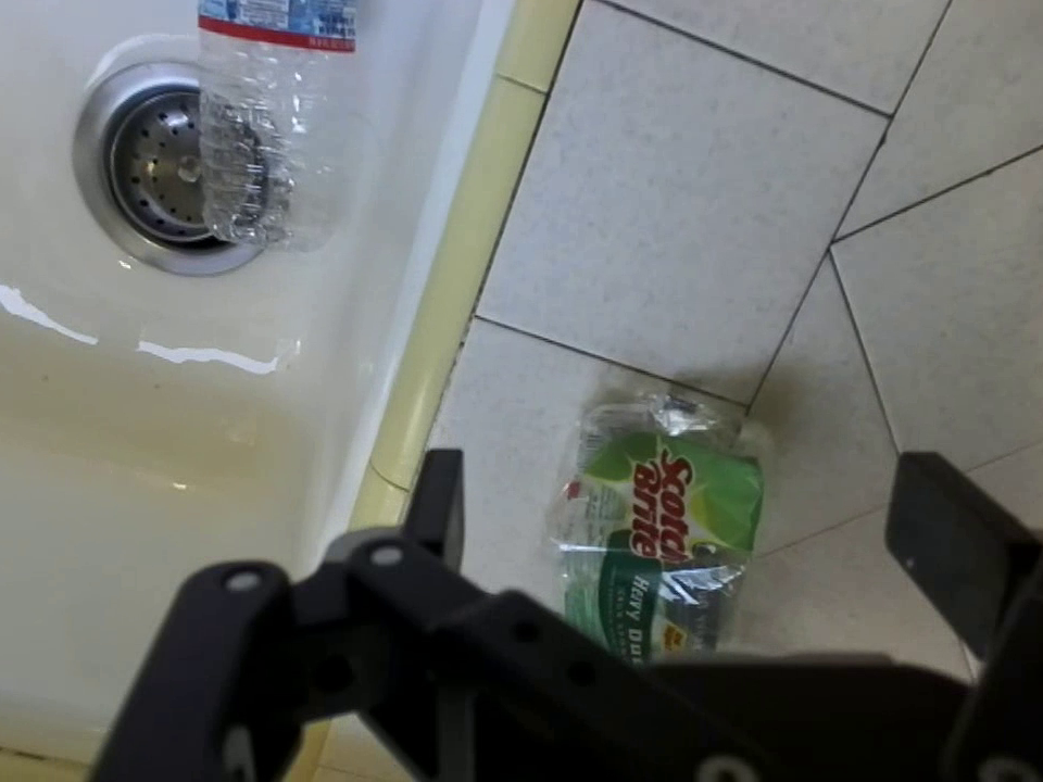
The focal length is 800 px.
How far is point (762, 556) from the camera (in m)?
0.317
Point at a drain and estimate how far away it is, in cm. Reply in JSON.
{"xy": [159, 162], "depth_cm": 44.1}
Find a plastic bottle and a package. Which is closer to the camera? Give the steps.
Plastic bottle: at (277, 131), depth ≈ 41.3 cm
Package: at (653, 522), depth ≈ 27.6 cm
Comparison: 27.6 < 41.3
Closer to the camera: package
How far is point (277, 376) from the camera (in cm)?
47.7
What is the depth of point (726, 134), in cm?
26.0
